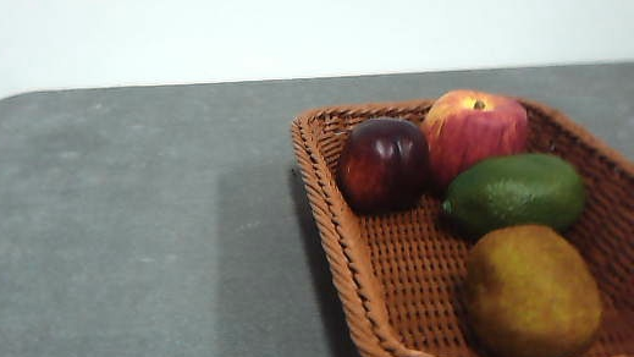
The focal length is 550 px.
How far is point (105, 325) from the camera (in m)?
0.32
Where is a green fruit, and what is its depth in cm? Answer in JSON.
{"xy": [516, 191], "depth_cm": 32.6}
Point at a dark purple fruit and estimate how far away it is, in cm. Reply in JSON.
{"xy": [384, 164], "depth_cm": 36.0}
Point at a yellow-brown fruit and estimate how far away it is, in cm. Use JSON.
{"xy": [531, 292], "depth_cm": 24.9}
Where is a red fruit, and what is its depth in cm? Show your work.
Position in the image: (475, 127)
Edges: (427, 147), (521, 106)
Span in pixels = √((521 − 427)² + (147 − 106)²) = 103 px
Actual span ≈ 6.6 cm
Depth = focal length × actual span ÷ span in pixels = 550 × 6.6 ÷ 103 = 35.2 cm
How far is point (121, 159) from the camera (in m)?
0.51
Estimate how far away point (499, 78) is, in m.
0.68
